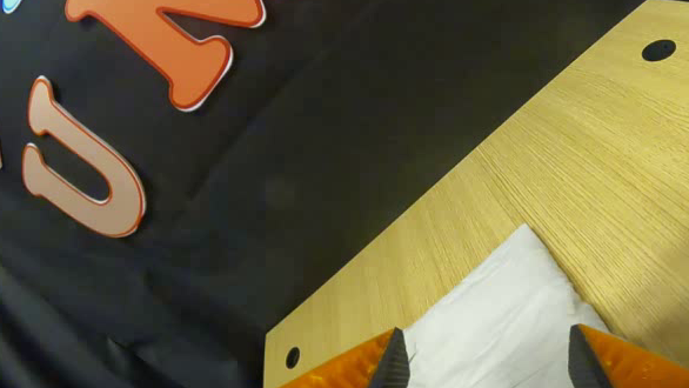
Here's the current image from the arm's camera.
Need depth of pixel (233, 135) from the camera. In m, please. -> 0.487 m
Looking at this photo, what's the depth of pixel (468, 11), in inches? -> 15.7 in
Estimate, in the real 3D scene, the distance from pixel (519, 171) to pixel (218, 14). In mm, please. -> 438 mm
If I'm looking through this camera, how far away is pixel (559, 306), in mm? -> 259 mm
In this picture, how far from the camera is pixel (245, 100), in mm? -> 456 mm
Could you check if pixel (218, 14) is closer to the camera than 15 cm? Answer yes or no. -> no
